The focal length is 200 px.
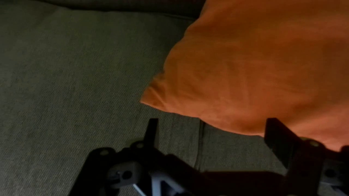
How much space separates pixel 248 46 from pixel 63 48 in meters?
0.32

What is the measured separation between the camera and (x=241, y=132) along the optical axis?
0.25m

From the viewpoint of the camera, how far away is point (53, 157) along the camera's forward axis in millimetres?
311

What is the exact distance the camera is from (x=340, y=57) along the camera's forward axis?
0.21 metres

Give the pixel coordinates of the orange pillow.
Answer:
(253, 71)

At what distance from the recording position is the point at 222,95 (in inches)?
9.41

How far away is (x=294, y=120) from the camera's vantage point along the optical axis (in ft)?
0.73

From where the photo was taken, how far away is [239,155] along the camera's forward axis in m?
0.35

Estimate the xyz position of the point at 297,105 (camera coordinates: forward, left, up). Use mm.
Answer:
(221, -134, -7)

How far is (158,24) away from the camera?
1.316 ft

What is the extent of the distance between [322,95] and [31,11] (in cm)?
52.7

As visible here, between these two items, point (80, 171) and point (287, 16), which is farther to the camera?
point (80, 171)

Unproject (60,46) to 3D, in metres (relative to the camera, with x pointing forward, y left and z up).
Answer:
(0.369, 0.211, 0.097)

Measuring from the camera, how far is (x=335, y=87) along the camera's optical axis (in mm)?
205

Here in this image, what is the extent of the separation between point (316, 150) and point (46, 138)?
0.35m

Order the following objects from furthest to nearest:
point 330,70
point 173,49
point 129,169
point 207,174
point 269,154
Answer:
point 269,154, point 173,49, point 330,70, point 129,169, point 207,174

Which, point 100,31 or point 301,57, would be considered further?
point 100,31

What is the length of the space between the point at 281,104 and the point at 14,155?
0.39 meters
